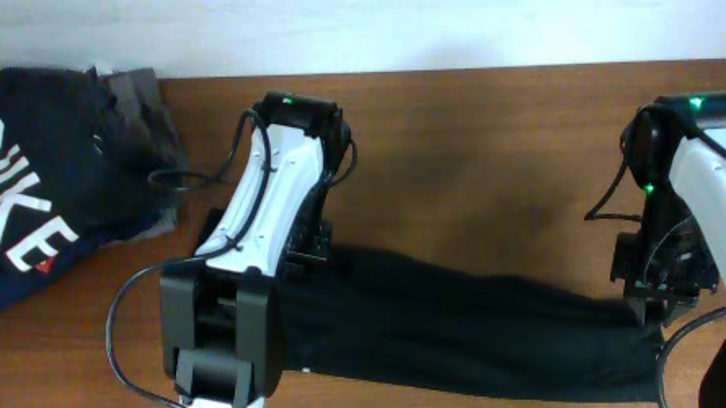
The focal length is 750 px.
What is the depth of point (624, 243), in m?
0.782
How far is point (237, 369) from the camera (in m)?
0.632
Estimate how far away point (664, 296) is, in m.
0.749
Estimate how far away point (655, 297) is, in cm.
75.5
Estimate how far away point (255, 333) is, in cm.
61.0
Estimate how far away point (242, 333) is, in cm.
61.2
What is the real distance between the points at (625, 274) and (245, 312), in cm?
38.1
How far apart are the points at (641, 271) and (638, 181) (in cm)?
9.0
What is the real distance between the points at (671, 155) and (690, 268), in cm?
15.3
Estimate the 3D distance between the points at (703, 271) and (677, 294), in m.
0.034
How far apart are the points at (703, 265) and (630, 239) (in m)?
0.079
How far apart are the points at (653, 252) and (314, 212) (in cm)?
36.0
